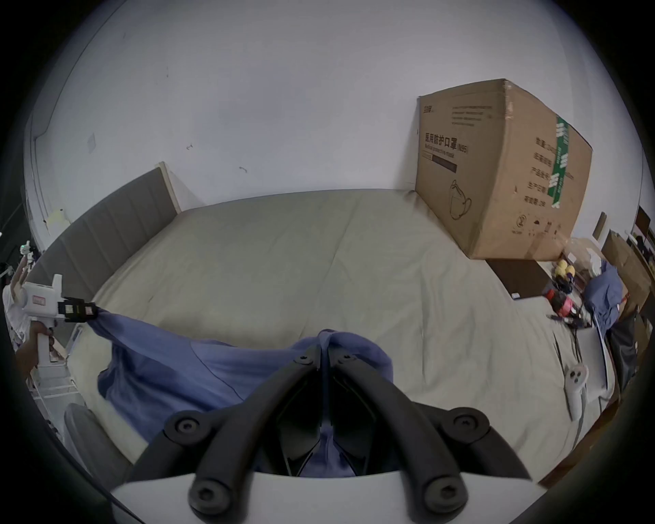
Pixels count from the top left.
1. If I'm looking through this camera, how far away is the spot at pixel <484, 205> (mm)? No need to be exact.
about 381mm
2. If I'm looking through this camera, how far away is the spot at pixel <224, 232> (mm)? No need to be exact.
about 690mm
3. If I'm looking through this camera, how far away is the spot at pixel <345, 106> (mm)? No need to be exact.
about 710mm
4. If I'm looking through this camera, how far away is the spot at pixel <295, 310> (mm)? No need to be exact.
about 384mm
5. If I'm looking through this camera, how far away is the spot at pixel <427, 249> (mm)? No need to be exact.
about 508mm
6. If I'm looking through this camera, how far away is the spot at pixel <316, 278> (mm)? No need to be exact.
about 452mm
